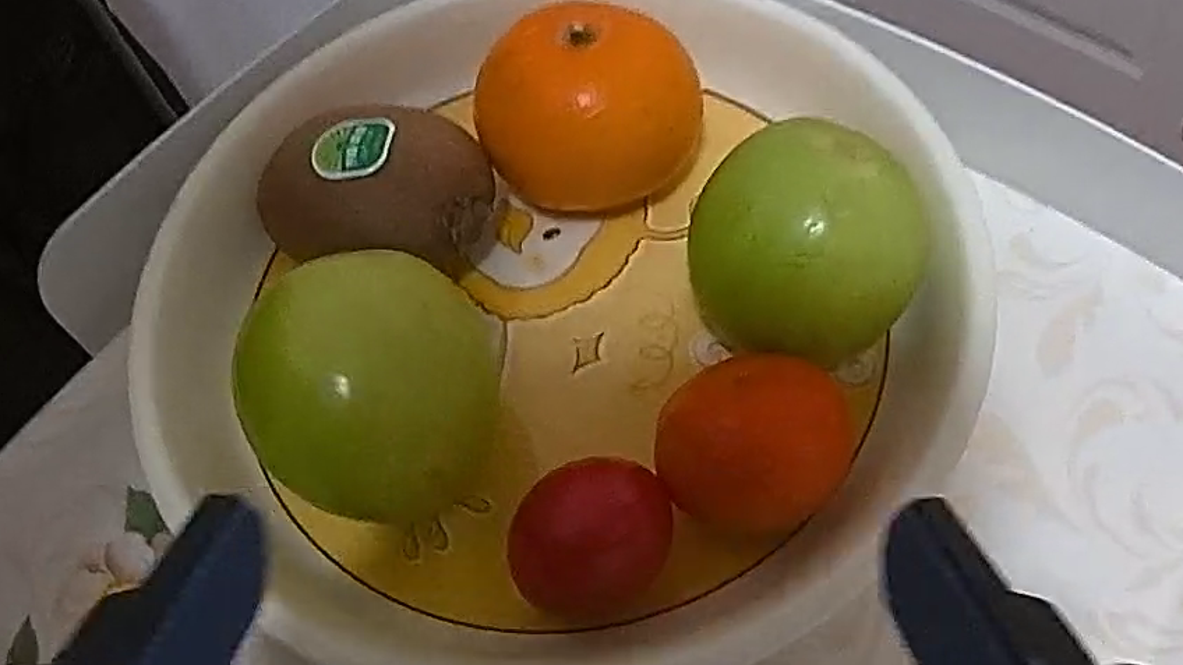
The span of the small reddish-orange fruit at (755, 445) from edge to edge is 3.6 cm.
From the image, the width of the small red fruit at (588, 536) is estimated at 2.9 cm.
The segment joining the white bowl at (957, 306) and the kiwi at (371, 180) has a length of 13.1 cm.
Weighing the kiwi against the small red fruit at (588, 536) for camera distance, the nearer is the small red fruit.
